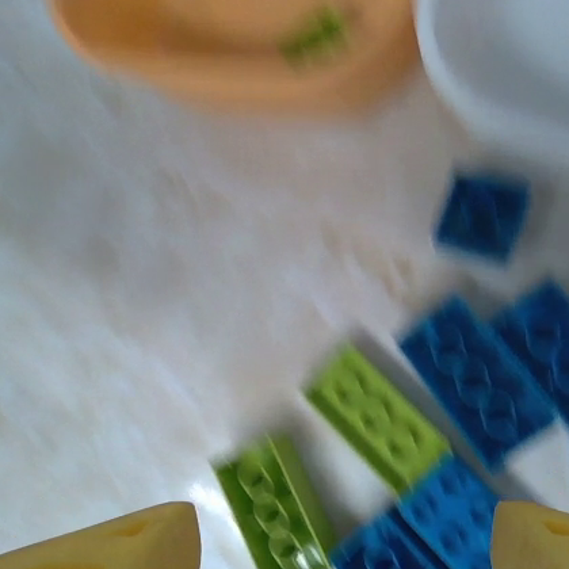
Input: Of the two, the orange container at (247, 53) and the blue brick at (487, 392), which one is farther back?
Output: The orange container
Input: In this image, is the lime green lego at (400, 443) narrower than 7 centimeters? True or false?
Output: True
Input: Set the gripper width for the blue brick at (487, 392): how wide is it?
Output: 3.3 centimeters
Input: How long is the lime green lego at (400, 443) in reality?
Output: 6.1 centimeters
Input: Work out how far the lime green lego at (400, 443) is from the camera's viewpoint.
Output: 22.6 centimeters
